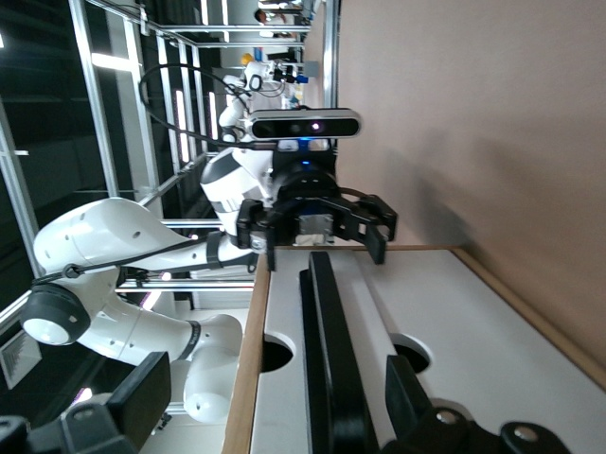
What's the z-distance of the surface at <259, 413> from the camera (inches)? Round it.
7 inches
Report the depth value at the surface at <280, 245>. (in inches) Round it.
14 inches
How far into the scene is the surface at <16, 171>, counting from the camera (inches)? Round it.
50 inches
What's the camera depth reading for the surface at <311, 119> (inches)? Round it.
14 inches
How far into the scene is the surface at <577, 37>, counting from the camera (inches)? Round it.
9 inches
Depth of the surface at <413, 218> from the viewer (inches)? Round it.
21 inches
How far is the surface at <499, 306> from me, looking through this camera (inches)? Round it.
10 inches
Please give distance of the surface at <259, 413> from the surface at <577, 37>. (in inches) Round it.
11 inches
